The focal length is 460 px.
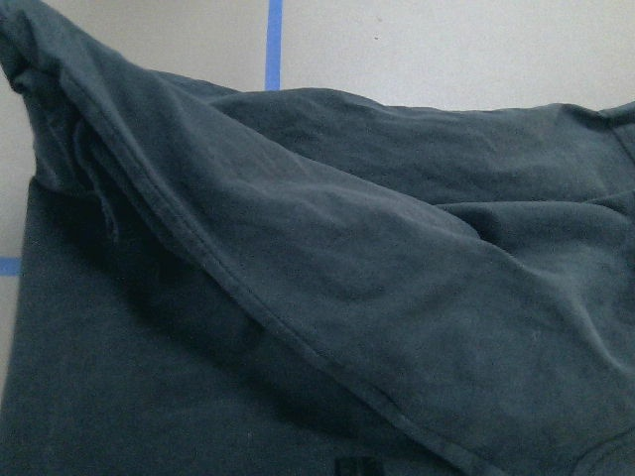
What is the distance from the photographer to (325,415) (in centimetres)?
20.2

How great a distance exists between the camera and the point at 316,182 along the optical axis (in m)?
0.221

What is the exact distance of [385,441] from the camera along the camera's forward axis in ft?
0.654

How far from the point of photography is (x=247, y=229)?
0.200 meters

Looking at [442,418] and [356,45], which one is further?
[356,45]

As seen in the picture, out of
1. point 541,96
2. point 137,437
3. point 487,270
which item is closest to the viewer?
point 137,437

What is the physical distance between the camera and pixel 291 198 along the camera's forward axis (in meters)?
0.203

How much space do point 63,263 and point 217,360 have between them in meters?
0.088

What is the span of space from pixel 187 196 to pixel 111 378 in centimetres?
8.6

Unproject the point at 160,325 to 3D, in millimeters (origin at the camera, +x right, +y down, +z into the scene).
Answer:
(-74, 41, 213)

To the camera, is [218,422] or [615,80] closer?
[218,422]

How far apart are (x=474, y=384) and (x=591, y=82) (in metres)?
0.259

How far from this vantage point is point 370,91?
309mm

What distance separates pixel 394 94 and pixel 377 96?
0.48 inches

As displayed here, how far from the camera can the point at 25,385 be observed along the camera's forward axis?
0.647 feet

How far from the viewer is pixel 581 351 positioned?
0.211 metres

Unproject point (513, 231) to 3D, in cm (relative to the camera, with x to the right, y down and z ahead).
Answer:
(10.2, -0.3, 24.0)

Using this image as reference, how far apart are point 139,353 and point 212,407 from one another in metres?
0.042

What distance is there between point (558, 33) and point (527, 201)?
0.619 ft

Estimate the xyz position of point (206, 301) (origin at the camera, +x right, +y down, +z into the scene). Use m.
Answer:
(-0.051, 0.030, 0.210)

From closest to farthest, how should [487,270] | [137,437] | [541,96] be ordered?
[137,437] → [487,270] → [541,96]

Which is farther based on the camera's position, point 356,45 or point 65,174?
point 356,45

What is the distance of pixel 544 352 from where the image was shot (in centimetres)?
20.9
